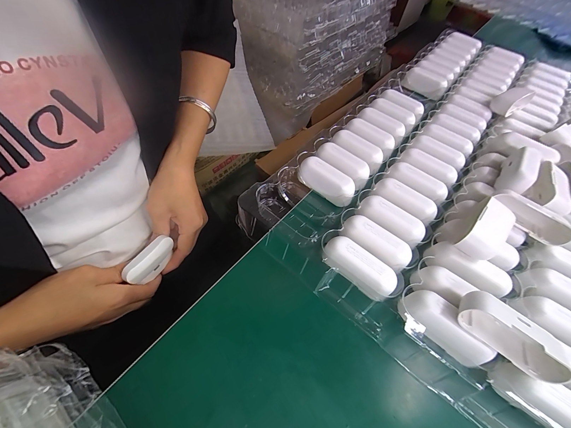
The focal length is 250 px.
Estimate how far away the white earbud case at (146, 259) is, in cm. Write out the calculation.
Endpoints: (125, 282), (172, 238)
Physical size ≈ 7.8 cm
Apparent size = √((172 - 125)² + (282 - 238)²) = 64 px
Distance = focal length · physical size / apparent size = 250 · 7.8 / 64 = 30.5 cm
